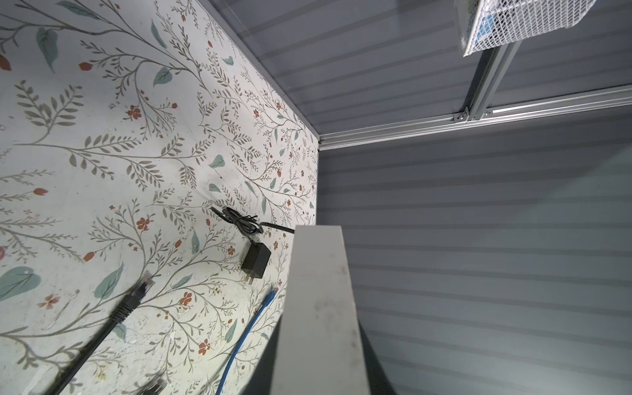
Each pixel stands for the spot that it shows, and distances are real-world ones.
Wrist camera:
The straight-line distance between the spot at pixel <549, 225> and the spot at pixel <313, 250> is 714 mm.
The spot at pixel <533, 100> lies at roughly 569 mm from the camera.
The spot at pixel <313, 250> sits 91 mm from the camera.
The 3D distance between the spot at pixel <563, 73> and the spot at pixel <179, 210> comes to 789 mm.
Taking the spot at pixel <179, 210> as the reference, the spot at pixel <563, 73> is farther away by 199 mm.
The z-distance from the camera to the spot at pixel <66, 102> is 193 mm.
